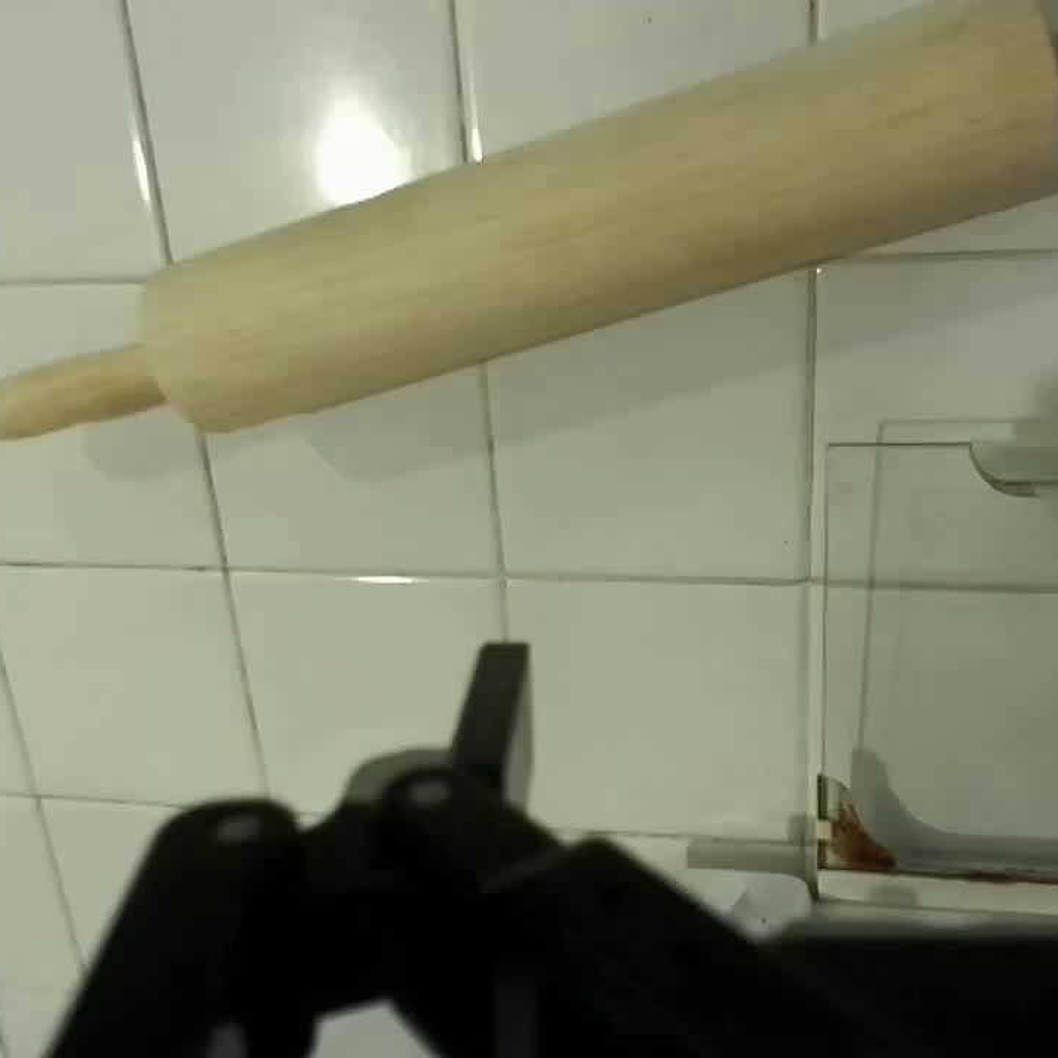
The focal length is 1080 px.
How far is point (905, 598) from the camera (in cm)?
37.6
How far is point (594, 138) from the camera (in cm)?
29.8
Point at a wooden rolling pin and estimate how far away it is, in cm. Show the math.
Position in the image: (855, 144)
Opposite edges: (647, 103), (704, 295)
Apparent size = √((704 − 647)² + (295 − 103)²) = 200 px
True size ≈ 5.4 cm
Distance = focal length × true size / apparent size = 1080 × 5.4 / 200 = 29.2 cm
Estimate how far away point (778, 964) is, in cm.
7.8
